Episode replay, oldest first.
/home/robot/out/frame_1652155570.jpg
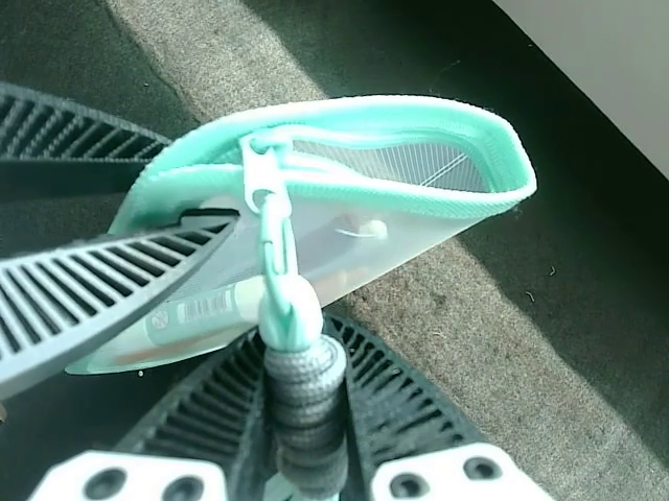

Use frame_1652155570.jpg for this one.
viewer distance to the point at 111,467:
7.4cm
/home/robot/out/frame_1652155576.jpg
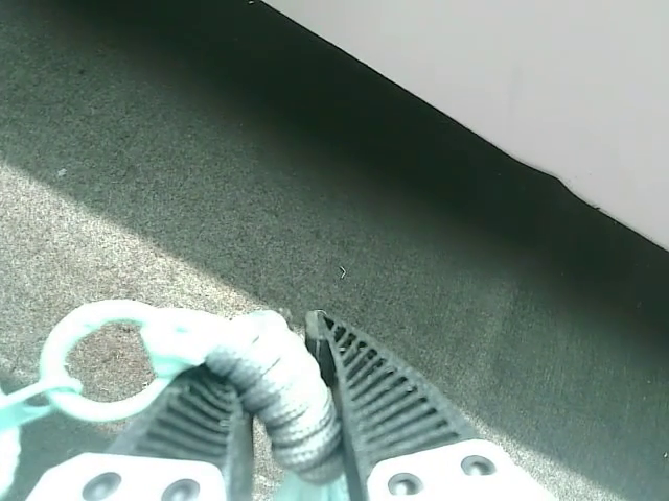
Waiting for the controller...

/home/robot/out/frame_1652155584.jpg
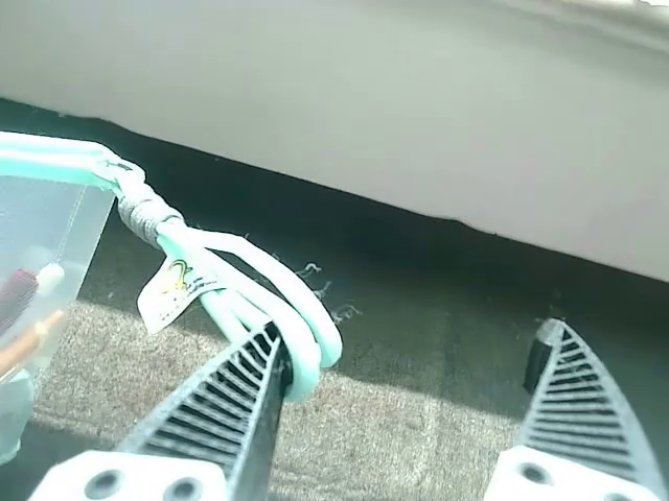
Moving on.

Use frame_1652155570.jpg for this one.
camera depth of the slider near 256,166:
11.9cm
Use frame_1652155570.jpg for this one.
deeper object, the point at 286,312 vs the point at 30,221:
the point at 30,221
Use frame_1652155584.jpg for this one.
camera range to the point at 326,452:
37.3cm
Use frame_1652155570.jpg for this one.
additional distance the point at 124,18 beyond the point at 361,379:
29.9cm
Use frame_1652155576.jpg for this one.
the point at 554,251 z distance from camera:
35.6cm
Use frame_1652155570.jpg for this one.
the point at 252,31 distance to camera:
42.0cm
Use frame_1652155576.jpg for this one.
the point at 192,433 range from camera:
8.5cm
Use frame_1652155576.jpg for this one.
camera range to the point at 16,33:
31.6cm
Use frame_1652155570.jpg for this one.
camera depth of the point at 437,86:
43.5cm
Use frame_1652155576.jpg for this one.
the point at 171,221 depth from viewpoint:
29.6cm
